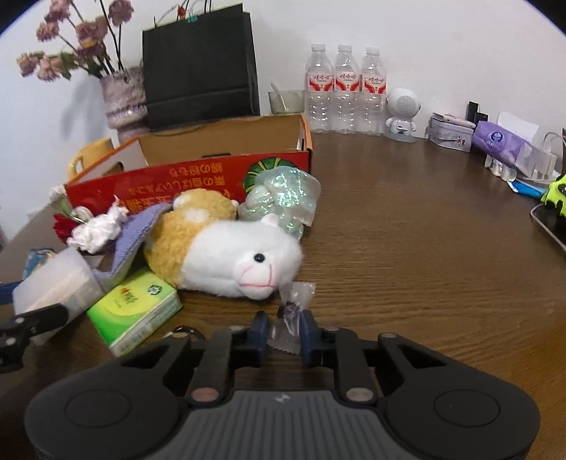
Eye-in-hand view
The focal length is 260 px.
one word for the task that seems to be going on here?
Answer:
sorting
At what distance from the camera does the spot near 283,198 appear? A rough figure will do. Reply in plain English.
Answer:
Roughly 0.22 m.
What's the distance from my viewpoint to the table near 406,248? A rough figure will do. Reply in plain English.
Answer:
Roughly 0.23 m.
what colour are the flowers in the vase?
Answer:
dusty pink
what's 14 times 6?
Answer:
84
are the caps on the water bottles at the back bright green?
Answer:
no, they're white
